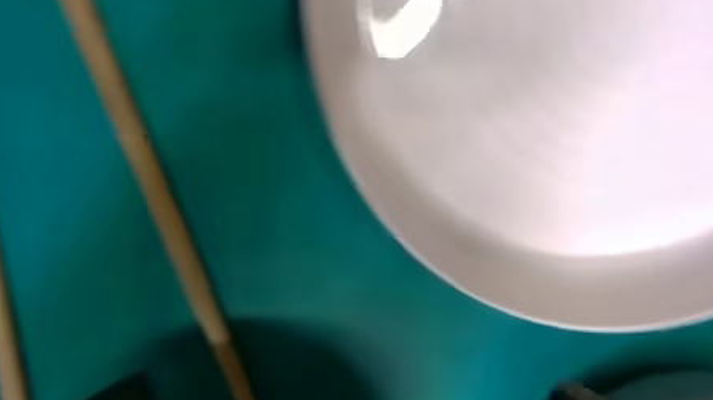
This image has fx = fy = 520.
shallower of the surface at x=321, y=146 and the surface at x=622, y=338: The surface at x=321, y=146.
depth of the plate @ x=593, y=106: 14.9 cm.
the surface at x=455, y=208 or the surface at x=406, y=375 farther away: The surface at x=406, y=375.
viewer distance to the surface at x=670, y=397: 16.6 cm.
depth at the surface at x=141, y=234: 15.5 cm.
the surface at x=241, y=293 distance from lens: 16.3 cm.
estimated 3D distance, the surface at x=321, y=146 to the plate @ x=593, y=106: 7.9 cm.
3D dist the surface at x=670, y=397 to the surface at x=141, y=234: 17.6 cm.
